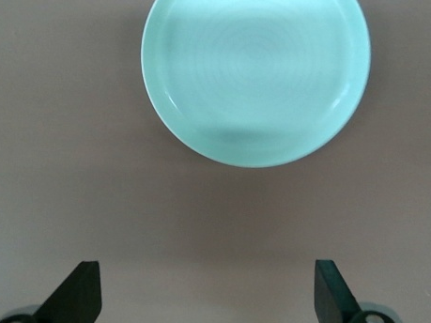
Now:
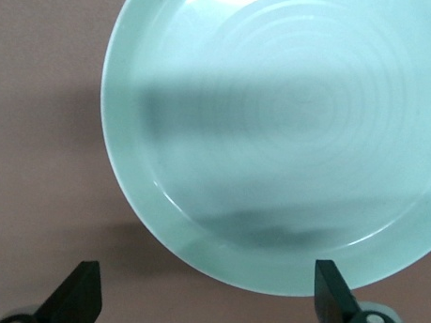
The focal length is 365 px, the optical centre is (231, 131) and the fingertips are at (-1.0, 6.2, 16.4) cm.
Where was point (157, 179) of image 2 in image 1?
[165, 88]
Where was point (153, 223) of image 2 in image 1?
[163, 116]
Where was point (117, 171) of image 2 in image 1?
[145, 78]
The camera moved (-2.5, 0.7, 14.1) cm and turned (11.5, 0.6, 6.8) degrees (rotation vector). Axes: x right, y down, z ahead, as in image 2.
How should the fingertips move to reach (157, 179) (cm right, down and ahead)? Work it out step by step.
In image 1: (165, 88)
Lens distortion: small
Without the rotation = (165, 88) rotated by (-11.5, -0.6, -6.8) degrees = (161, 170)
Shift in y = 170 - 179 = -9 px, too small to triangulate
Estimated depth: about 18.7 cm
Right of the camera = (x - centre x) * depth / focal length = (157 - 231) * 18.7 / 365 = -3.8 cm
Down from the camera = (y - centre y) * depth / focal length = (179 - 131) * 18.7 / 365 = 2.5 cm
Offset = (right, down, depth) - fingertips = (-3.8, 2.5, 18.7) - (-1.0, 6.2, 16.4) = (-2.8, -3.7, 2.3) cm
Would closing now pinch that exact spot? no
